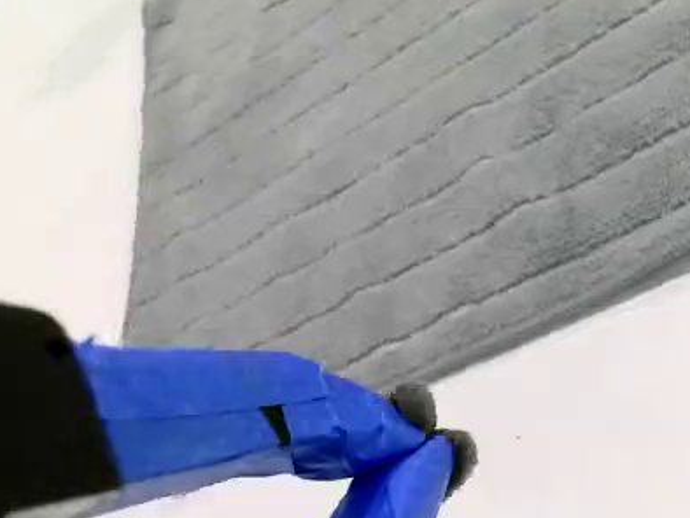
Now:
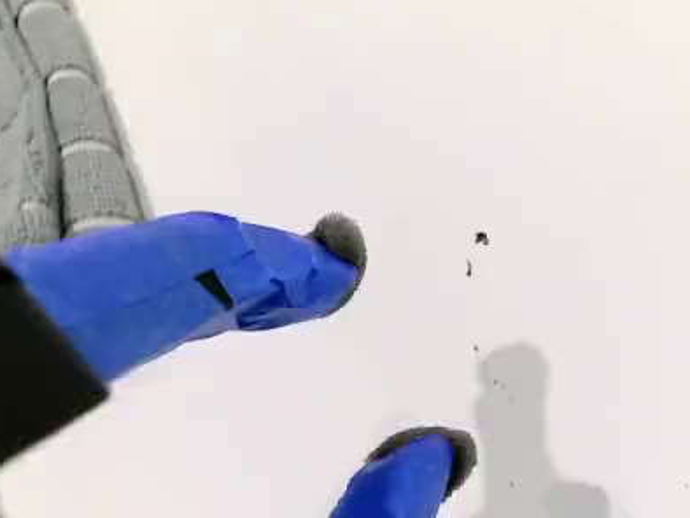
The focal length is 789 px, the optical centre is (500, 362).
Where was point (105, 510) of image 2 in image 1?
out of view
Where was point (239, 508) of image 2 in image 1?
out of view
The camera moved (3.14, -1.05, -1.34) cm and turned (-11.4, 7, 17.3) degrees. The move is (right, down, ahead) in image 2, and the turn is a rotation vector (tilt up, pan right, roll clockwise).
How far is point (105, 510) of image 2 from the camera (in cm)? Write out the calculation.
In image 1: out of view, so can't triangulate
Estimated depth ≈ 25.3 cm
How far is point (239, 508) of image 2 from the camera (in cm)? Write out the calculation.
In image 1: out of view, so can't triangulate
Estimated depth ≈ 23.7 cm
